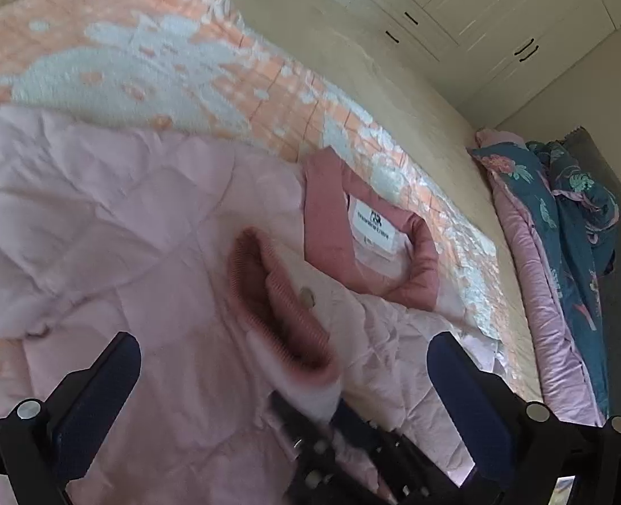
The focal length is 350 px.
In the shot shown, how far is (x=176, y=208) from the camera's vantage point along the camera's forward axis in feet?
0.788

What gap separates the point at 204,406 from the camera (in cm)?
19.5

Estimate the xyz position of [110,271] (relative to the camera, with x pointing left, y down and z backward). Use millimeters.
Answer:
(118, 12, -183)

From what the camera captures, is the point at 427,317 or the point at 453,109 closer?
the point at 427,317

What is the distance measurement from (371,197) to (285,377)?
29.4 centimetres

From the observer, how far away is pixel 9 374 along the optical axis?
5.01 inches

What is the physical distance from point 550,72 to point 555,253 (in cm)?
217.2

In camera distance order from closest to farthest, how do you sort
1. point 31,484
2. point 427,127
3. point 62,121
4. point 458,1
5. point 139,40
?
point 31,484
point 62,121
point 139,40
point 427,127
point 458,1

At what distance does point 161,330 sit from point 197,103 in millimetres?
269

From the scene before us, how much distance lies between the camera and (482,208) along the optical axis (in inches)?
38.11

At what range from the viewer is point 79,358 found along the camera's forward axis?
15.3 cm

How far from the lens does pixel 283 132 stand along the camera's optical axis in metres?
0.431

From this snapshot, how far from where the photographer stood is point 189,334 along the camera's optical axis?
0.209 metres

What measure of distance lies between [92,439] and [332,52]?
88.0 centimetres

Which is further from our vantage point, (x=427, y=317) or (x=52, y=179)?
(x=427, y=317)

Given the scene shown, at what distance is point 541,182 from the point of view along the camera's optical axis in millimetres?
1099

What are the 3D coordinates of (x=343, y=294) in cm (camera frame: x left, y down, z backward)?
(-2.6, 3.4, -27.9)

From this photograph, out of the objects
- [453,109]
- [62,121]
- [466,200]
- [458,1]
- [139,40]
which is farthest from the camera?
[458,1]

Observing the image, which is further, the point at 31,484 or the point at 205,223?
the point at 205,223

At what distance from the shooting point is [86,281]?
0.168m

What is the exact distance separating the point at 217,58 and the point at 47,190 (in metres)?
0.344

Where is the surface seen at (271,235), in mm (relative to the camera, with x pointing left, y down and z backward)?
(34, -15, -302)

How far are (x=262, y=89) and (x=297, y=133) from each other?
82 mm
